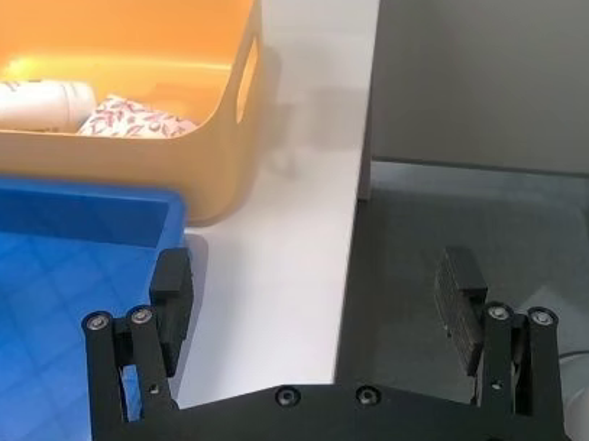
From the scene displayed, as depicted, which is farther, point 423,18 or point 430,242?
point 430,242

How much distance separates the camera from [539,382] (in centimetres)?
13.5

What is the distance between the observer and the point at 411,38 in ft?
3.362

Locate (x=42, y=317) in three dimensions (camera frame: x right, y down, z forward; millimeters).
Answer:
(-186, 71, 421)

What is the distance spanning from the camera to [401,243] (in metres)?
1.352

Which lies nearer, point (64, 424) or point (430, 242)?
point (64, 424)

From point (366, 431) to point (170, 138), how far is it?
270 millimetres

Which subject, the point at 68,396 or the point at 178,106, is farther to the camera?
the point at 178,106

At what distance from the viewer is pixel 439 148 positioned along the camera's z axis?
50.23 inches

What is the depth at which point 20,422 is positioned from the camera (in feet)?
1.239

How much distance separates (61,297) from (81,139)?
0.451 feet

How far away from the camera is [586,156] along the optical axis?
1.229 metres

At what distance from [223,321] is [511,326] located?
0.294 meters

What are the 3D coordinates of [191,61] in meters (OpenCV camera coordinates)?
(-0.091, -0.141, 0.500)

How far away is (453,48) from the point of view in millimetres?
1031

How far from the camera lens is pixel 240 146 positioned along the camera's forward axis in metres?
0.444

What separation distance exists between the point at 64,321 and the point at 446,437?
14.40 inches

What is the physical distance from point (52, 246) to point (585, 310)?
1146 millimetres

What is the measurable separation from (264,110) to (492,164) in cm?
89.9

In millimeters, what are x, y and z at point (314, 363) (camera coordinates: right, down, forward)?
(14, 99, 399)

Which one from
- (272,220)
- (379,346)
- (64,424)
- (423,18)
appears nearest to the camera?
(64,424)

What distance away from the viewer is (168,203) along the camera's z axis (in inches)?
15.19

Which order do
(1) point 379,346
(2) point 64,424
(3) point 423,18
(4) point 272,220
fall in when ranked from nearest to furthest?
(2) point 64,424, (4) point 272,220, (3) point 423,18, (1) point 379,346
